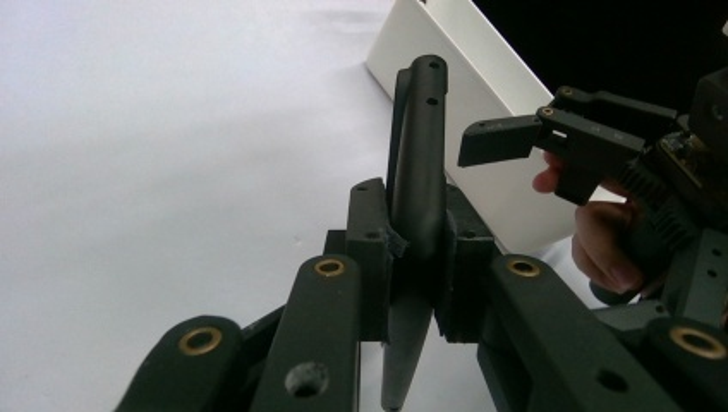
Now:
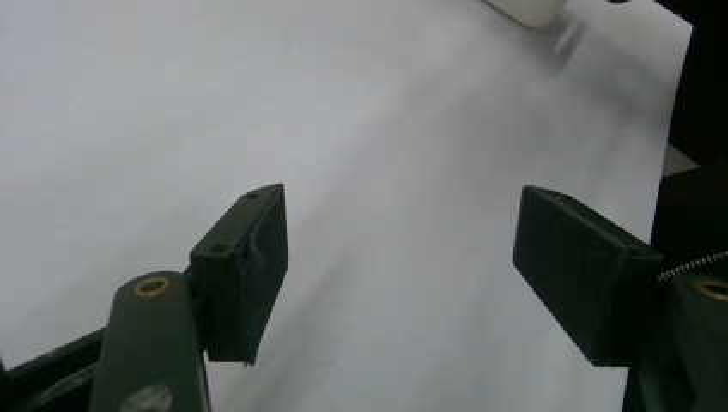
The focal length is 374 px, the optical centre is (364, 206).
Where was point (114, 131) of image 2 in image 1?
[125, 297]
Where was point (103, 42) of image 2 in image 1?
[148, 201]
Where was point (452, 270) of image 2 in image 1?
out of view
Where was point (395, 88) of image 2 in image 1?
hidden
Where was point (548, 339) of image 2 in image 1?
out of view
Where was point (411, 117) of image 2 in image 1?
hidden
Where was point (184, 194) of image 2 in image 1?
hidden
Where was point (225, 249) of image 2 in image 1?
on the gripper
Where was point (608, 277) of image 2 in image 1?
on the gripper
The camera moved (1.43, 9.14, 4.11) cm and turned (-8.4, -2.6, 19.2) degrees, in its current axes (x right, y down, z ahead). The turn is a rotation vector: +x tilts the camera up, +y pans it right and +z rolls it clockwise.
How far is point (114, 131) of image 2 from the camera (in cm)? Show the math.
In image 1: (125, 297)
Lens distortion: small
With the camera's turn undone = (125, 297) rotated by (8.4, 2.6, -19.2) degrees = (188, 306)
Parallax in y = 306 - 131 = 175 px
Pixels from centre = 306 - 206 = 100 px
Depth = (focal length * move down - pixels from centre * move ahead) / parallax = (374 * 9.14 - 100 * 4.11) / 175 = (3418.36 - 411) / 175 = 3007.36 / 175 = 17.2 cm
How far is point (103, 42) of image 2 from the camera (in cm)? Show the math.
In image 1: (148, 201)
Lens distortion: small
With the camera's turn undone = (148, 201) rotated by (8.4, 2.6, -19.2) degrees = (171, 215)
Parallax in y = 215 - 42 = 173 px
Pixels from centre = 215 - 206 = 9 px
Depth = (focal length * move down - pixels from centre * move ahead) / parallax = (374 * 9.14 - 9 * 4.11) / 173 = (3418.36 - 36.99) / 173 = 3381.37 / 173 = 19.5 cm
